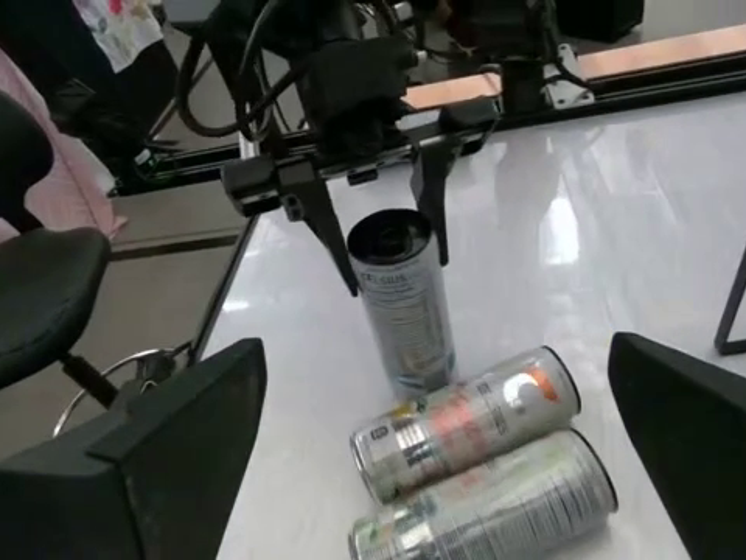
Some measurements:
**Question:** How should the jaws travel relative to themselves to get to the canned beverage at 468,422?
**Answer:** right by 3.8 cm, then down by 14.7 cm, then forward by 17.8 cm

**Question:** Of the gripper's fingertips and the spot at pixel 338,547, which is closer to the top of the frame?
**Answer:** the gripper's fingertips

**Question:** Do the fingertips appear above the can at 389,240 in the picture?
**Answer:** no

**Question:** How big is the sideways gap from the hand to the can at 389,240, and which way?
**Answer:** left by 1.4 cm

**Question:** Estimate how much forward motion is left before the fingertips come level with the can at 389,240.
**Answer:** approx. 20.6 cm

